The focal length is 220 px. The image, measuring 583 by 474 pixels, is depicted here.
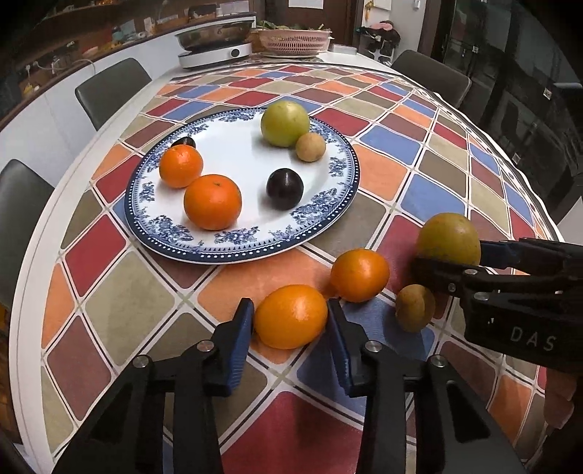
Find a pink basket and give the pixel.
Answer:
(294, 41)

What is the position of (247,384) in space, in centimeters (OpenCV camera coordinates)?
(-2.3, 7.5, 10.6)

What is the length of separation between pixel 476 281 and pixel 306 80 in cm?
46.2

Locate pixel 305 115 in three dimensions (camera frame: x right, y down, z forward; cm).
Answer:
(1.6, -13.0, 19.2)

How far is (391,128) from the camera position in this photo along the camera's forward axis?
25.8 centimetres

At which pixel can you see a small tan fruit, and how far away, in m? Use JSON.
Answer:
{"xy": [310, 147], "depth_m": 0.185}

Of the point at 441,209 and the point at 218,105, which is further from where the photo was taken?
the point at 218,105

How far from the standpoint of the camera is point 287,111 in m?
0.183

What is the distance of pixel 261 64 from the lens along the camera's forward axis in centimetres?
46.6

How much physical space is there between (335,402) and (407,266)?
104 millimetres

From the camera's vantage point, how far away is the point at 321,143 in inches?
7.32

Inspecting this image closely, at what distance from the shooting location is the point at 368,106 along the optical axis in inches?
11.68

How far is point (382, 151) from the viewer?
0.221m

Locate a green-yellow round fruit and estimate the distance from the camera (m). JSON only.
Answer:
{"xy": [285, 123], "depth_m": 0.185}

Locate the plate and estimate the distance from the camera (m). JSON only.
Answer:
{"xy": [204, 252], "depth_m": 0.134}

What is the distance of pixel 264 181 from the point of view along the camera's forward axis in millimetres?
184

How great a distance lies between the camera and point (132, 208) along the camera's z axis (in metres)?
0.155

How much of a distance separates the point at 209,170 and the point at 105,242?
121 millimetres

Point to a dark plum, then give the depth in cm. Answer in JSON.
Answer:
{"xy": [284, 189], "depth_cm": 15.2}

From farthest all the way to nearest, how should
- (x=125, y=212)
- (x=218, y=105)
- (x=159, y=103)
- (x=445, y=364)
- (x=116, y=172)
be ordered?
(x=159, y=103) → (x=218, y=105) → (x=116, y=172) → (x=125, y=212) → (x=445, y=364)

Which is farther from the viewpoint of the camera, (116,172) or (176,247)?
(116,172)

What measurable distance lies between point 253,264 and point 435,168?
23.4 centimetres

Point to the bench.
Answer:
(432, 74)
